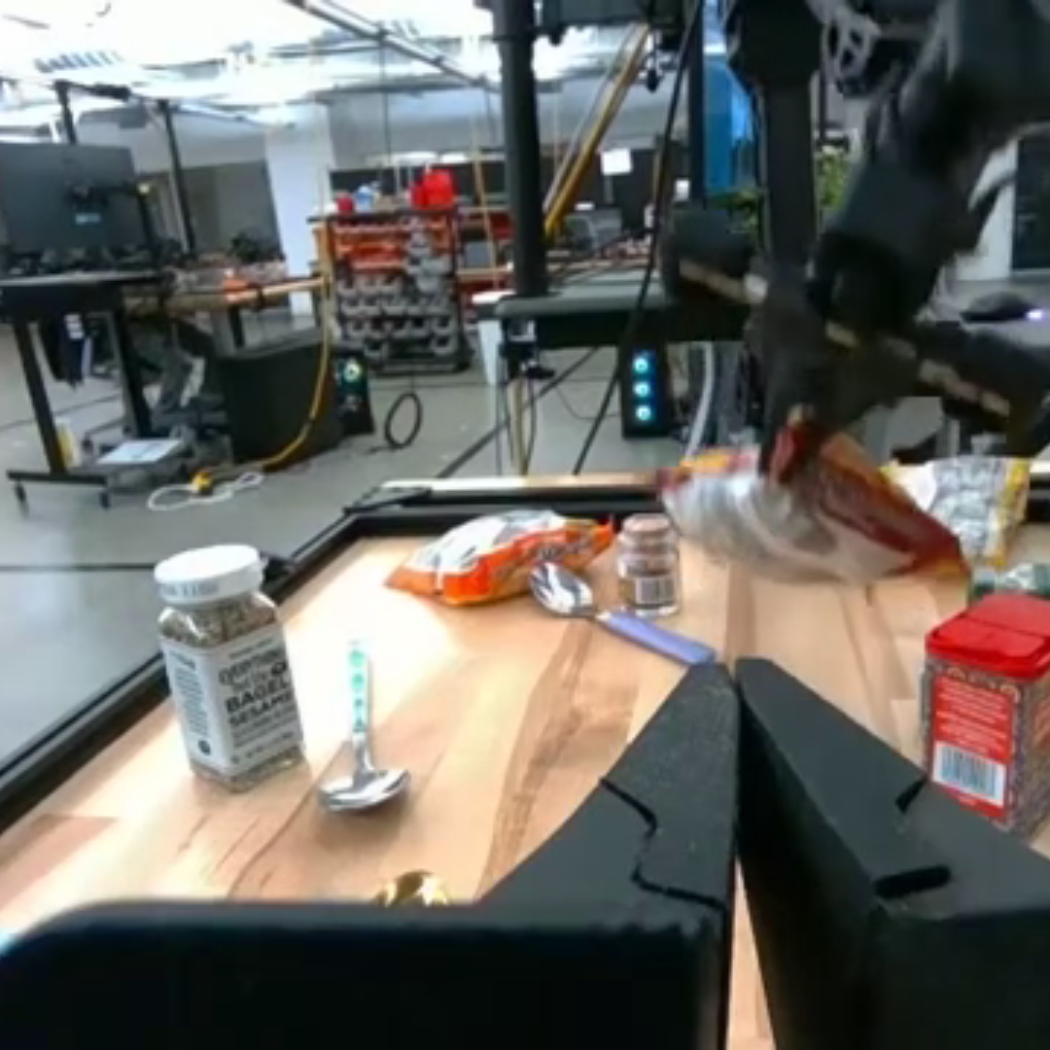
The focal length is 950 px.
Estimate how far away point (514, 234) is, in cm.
123.7
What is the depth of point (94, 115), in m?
4.829
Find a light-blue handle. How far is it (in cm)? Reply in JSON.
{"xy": [643, 631], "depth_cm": 57.8}
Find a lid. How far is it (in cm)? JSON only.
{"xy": [214, 573], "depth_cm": 42.5}
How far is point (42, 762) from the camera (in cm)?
45.5
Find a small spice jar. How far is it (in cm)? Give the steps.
Location: (220, 631)
Endpoints: (202, 550), (253, 784)
Size in the image = sqrt((253 - 202)^2 + (784 - 550)^2) = 239 px
True size: about 11.4 cm
Depth = focal length * true size / size in the image = 950 * 11.4 / 239 = 45.3 cm
